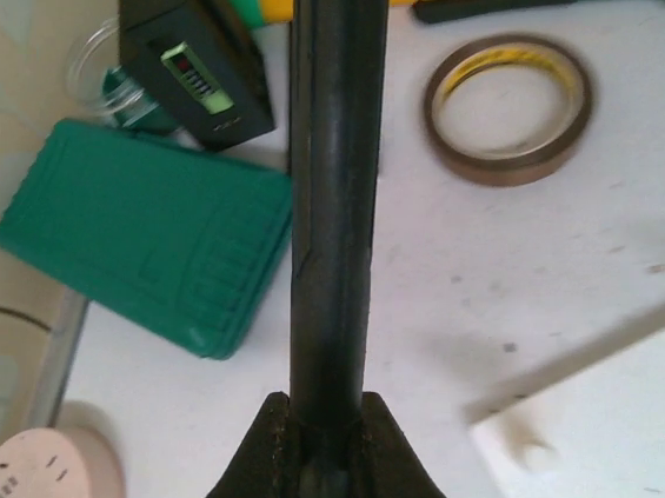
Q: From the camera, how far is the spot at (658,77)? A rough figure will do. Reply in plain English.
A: 0.27 meters from the camera.
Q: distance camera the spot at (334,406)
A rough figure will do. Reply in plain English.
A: Its depth is about 0.08 meters.
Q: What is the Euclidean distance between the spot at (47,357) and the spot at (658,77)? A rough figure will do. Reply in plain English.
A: Approximately 0.46 meters.
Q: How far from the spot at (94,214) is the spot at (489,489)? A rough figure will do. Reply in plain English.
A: That's roughly 0.30 meters.
